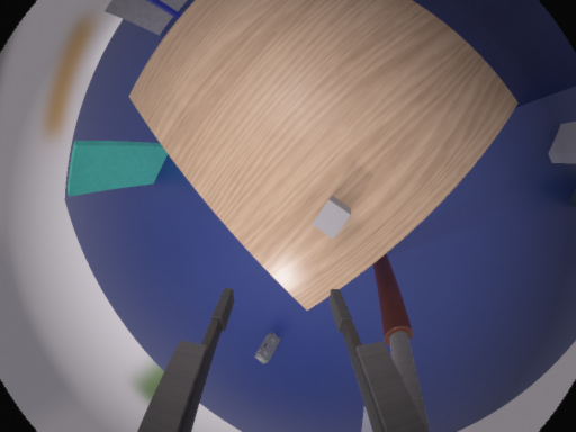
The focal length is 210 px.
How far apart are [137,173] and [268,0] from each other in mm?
1535

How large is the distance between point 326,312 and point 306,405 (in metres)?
1.570

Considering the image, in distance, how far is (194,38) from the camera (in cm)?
48.9

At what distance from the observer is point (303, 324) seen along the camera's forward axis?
1413 millimetres

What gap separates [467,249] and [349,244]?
3.653 ft

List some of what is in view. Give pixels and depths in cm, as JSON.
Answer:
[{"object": "block", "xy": [332, 217], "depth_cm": 40.1}]

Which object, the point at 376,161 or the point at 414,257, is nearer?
the point at 376,161

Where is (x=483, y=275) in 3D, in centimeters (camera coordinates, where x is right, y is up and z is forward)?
(135.6, -41.0, 92.8)

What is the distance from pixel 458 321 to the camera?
1031 millimetres

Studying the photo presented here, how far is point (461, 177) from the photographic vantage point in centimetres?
36.3

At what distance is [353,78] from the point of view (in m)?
0.396

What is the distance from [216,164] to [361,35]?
538mm

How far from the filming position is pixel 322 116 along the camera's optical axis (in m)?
0.440

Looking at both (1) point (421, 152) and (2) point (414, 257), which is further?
(2) point (414, 257)

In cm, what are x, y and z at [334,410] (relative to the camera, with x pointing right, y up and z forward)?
(53.7, -223.4, 157.5)

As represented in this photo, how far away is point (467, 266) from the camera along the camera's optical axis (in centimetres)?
96.6

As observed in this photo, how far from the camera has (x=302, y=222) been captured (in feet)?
1.665

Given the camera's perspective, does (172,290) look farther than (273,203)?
Yes
